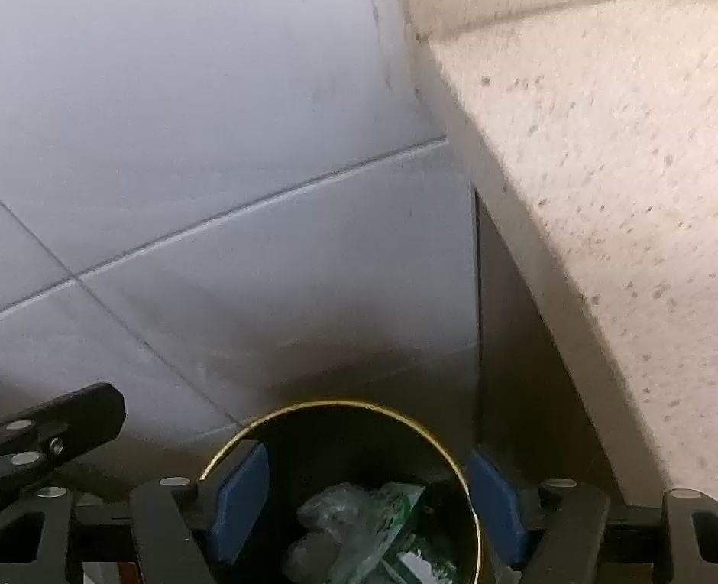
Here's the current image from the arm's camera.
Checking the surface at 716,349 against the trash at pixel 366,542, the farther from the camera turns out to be the trash at pixel 366,542.
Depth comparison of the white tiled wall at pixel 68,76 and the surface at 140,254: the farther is the surface at 140,254.
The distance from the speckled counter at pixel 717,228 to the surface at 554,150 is 5.9 cm.
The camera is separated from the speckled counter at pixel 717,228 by 15.1 cm.
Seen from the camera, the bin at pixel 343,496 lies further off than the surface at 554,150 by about 30.6 cm.
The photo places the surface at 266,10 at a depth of 18.3 cm.
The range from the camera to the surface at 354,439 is 43.4 cm.
